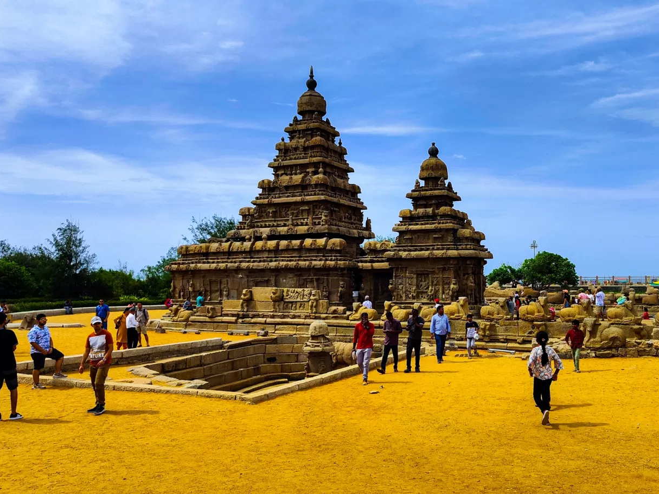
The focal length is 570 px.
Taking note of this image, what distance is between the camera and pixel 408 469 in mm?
6582

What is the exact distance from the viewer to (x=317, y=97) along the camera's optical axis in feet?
111

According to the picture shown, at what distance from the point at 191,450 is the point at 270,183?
25892mm

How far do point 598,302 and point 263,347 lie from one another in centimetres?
1516

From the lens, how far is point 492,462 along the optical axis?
674 cm

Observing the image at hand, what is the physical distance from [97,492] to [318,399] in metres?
5.04

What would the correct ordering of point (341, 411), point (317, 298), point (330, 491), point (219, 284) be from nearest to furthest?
point (330, 491)
point (341, 411)
point (317, 298)
point (219, 284)

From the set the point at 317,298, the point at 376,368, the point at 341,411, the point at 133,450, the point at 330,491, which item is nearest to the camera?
the point at 330,491

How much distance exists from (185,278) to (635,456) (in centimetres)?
2731

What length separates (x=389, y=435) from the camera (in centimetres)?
798

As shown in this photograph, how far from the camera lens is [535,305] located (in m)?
18.8

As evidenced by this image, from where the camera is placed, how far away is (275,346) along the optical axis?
68.1 ft

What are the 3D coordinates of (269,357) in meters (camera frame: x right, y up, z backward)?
(-2.15, -3.97, -20.51)

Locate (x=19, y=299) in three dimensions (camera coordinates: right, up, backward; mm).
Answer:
(-20902, -3507, -38650)

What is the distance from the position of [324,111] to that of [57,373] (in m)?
25.3

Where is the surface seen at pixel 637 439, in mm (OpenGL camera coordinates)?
(4102, -2563, -7479)

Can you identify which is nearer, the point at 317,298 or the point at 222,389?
the point at 222,389

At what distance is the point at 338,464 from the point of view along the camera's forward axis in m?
6.78

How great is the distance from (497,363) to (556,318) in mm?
5828

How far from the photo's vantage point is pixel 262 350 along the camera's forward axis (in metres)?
20.2

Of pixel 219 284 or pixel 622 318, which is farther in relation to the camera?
pixel 219 284

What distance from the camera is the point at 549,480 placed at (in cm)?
612
